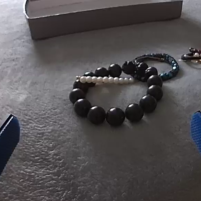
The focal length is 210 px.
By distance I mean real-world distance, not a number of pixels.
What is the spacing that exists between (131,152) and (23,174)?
0.080 m

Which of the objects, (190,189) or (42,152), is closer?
(190,189)

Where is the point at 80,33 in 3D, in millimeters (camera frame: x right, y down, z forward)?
(-34, -108, 330)

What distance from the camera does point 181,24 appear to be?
1.136 ft

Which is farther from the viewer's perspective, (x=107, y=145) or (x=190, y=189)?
(x=107, y=145)

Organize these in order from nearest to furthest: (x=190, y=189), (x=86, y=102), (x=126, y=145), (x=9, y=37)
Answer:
(x=190, y=189) < (x=126, y=145) < (x=86, y=102) < (x=9, y=37)

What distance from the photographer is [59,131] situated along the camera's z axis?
0.168m

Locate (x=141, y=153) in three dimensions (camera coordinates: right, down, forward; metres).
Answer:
(0.029, 0.039, 0.148)

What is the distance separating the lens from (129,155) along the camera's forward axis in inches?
5.87

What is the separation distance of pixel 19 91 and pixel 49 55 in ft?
0.281

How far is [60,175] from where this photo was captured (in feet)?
0.469

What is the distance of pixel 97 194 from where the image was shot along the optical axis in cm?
13.2

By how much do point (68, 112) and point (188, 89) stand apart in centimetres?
11.2

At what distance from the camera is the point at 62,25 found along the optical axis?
31.3 cm

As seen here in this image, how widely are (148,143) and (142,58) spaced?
0.129 meters

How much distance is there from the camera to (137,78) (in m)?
0.210

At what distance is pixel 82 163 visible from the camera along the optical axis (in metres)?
0.148

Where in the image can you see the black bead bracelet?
(115, 97)
